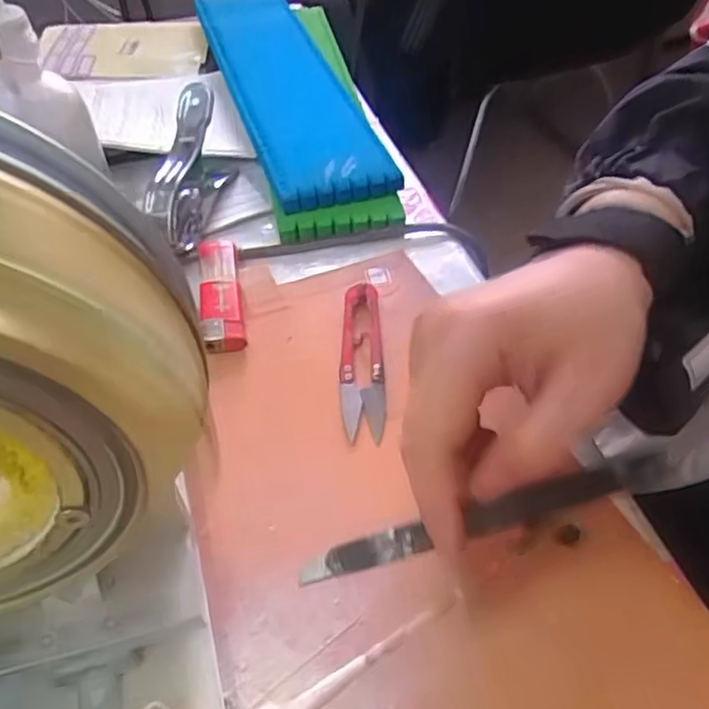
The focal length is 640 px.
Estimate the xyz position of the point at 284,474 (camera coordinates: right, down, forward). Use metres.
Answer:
(-0.032, 0.057, 0.292)

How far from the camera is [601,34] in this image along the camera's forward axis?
1.270 metres

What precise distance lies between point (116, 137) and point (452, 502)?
14.61 inches

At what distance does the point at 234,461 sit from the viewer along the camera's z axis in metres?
0.298

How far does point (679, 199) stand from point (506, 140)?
138.9 cm

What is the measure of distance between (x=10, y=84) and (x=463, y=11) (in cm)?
98.7

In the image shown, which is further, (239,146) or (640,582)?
(239,146)

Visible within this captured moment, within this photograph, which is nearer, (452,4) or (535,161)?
(452,4)

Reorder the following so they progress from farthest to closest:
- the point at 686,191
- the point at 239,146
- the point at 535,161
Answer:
the point at 535,161
the point at 239,146
the point at 686,191

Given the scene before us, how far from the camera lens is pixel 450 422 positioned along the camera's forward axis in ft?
0.705

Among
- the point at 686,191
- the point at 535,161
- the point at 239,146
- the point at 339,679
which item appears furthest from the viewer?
the point at 535,161

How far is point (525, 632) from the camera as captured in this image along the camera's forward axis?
0.776 feet

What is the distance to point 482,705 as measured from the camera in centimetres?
21.7

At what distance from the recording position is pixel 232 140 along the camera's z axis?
47.4 cm

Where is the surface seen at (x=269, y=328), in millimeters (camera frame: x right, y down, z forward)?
(-47, -13, 360)

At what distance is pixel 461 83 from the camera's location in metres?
1.301

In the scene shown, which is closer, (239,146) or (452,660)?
(452,660)

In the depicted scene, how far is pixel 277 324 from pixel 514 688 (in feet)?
0.727

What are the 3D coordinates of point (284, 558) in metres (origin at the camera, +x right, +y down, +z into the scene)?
(-0.029, 0.085, 0.259)

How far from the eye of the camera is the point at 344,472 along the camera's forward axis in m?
0.290

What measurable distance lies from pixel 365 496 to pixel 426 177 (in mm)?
1393

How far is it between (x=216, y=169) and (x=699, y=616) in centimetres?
39.7

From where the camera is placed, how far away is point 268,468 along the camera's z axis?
29.4 cm
